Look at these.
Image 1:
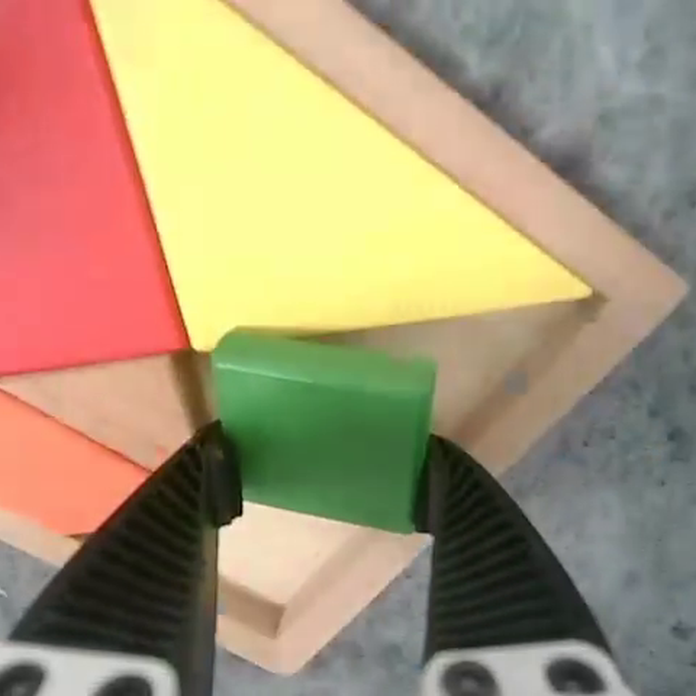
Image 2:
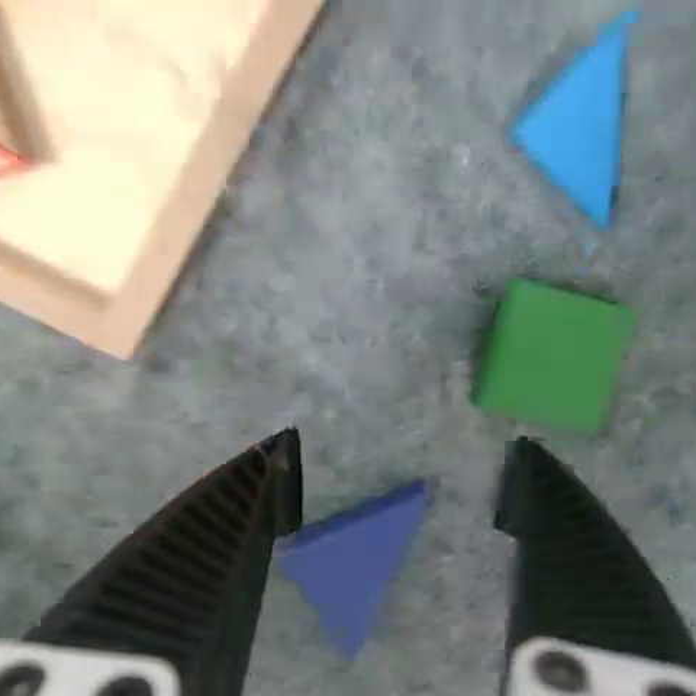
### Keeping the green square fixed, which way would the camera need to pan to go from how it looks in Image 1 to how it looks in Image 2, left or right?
Left.

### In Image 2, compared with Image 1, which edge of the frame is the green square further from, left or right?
Left.

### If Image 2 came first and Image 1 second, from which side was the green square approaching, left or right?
Right.

